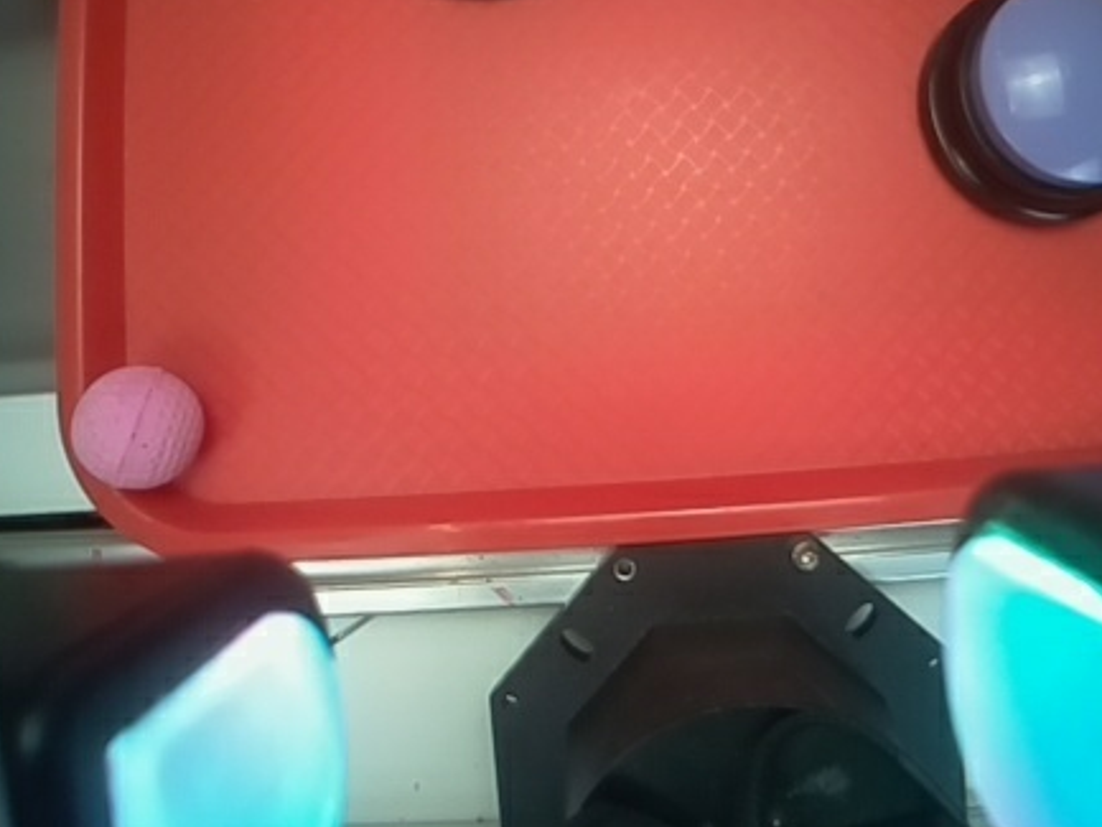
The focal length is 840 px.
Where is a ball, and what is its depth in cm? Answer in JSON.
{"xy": [138, 426], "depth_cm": 28.2}
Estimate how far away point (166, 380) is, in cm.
29.2
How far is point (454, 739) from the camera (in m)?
0.305
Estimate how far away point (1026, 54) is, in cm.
28.1
